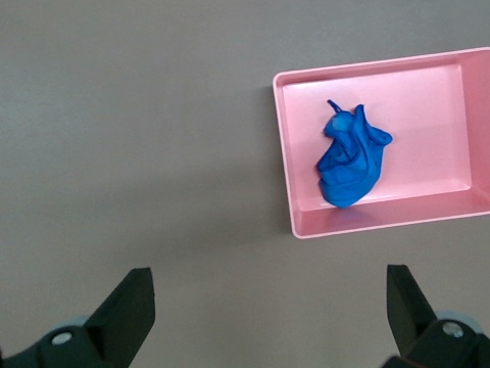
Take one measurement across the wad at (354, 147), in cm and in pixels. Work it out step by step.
True size ≈ 16.9 cm
Opposite edges: (344, 207), (362, 106)
Size in the image = √((362 - 344)² + (207 - 106)²) = 103 px
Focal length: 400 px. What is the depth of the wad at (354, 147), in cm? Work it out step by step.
Depth = focal length · true size / size in the image = 400 · 16.9 / 103 = 65.6 cm
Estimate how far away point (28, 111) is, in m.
0.649
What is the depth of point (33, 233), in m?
0.665
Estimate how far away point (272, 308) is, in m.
0.681
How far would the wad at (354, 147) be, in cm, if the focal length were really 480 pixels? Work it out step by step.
Depth = focal length · true size / size in the image = 480 · 16.9 / 103 = 78.8 cm
